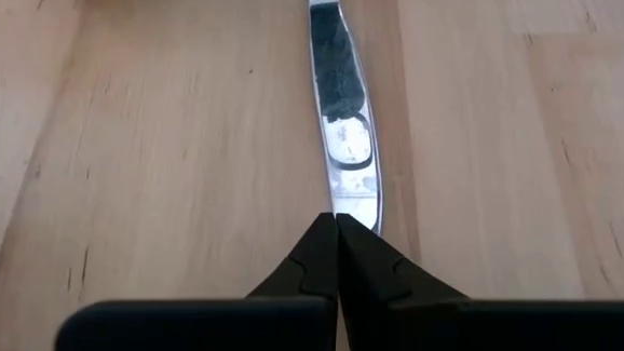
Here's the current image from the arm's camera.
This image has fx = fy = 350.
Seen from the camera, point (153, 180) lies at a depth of 12.9 centimetres.
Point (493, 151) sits 13.0 centimetres from the camera.
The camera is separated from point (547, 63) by 14.0 centimetres.
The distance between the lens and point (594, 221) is 11.9 centimetres.
